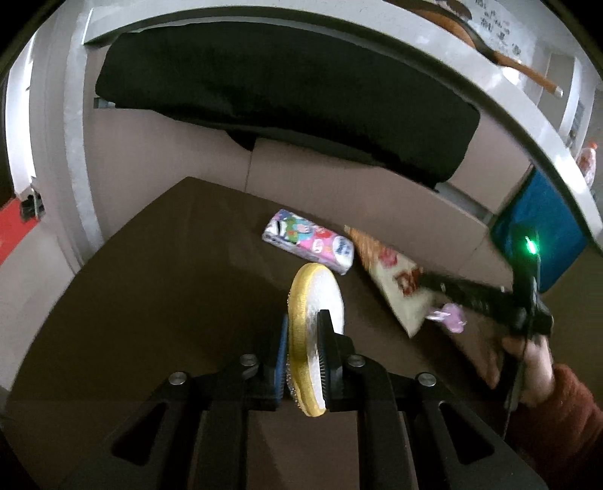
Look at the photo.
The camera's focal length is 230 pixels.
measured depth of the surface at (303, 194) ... 35.6 cm
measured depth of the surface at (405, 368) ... 20.4 cm
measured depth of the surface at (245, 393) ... 6.1 cm
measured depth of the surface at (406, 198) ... 32.8 cm
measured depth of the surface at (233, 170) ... 34.7 cm
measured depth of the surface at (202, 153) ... 33.4 cm
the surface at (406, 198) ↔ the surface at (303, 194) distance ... 16.3 cm
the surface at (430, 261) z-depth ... 38.7 cm
